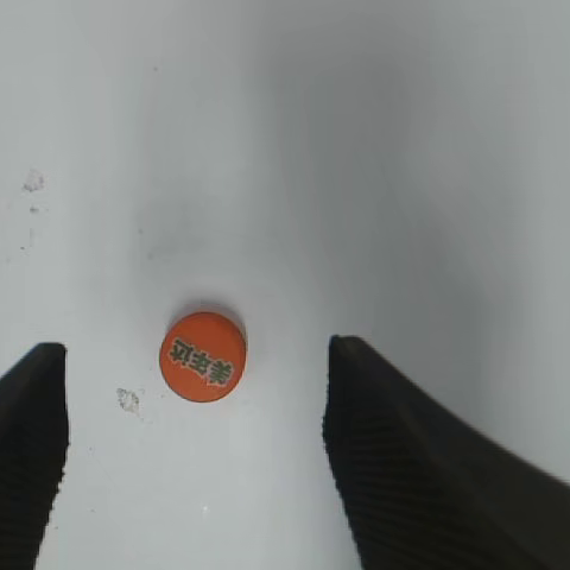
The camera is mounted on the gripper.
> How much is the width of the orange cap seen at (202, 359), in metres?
That'd be about 0.028 metres.
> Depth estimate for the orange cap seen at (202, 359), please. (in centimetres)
Close to 18.7 centimetres.
